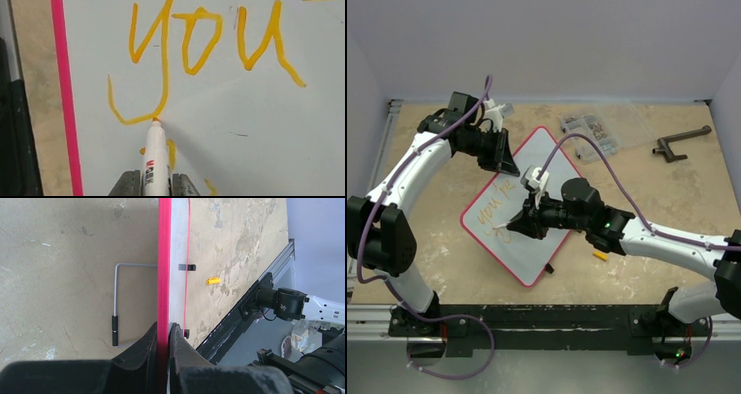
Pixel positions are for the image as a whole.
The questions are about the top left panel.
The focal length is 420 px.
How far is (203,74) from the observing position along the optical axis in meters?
0.170

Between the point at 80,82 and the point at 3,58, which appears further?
the point at 3,58

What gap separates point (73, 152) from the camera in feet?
0.683

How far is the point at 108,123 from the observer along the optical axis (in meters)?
0.194

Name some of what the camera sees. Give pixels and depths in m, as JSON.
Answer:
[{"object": "marker", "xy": [157, 159], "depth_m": 0.144}]

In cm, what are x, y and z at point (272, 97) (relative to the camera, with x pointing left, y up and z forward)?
(-3.9, 0.0, 16.3)

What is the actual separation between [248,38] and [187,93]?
34mm

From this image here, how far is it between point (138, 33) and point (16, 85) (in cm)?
29.7

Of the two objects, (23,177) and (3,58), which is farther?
(3,58)

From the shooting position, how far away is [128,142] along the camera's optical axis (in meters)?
0.193

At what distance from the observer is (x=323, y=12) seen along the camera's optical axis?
147 mm

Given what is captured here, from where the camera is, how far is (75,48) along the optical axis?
18.5 centimetres

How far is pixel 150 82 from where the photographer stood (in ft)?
0.587

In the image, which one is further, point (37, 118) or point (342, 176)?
point (37, 118)

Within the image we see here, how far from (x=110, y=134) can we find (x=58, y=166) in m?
0.206

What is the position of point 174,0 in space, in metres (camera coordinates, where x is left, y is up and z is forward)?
(0.000, 0.037, 0.163)

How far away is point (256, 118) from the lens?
16.8 centimetres

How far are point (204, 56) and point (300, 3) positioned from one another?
1.58 inches
